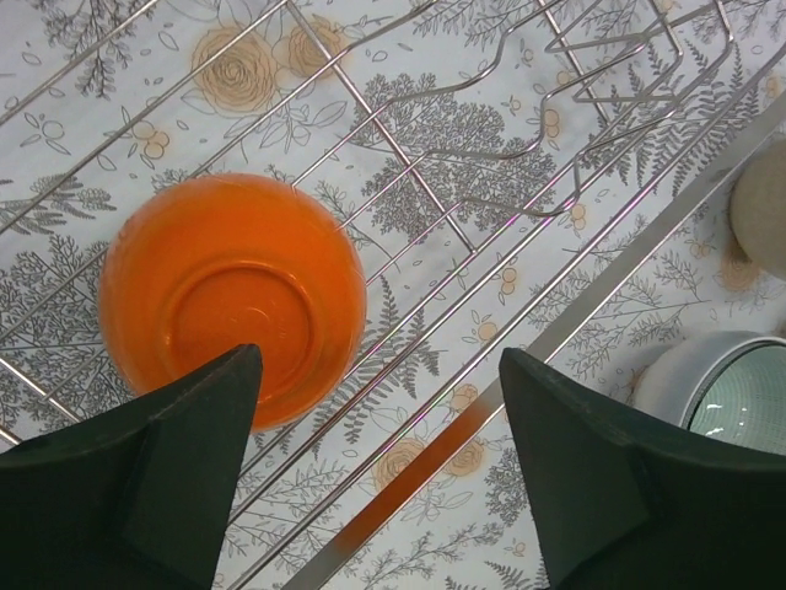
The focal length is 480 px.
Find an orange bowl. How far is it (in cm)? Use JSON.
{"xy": [233, 295], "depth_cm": 16.9}
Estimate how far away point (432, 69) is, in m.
0.258
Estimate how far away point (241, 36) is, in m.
0.226
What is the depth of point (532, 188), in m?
0.288
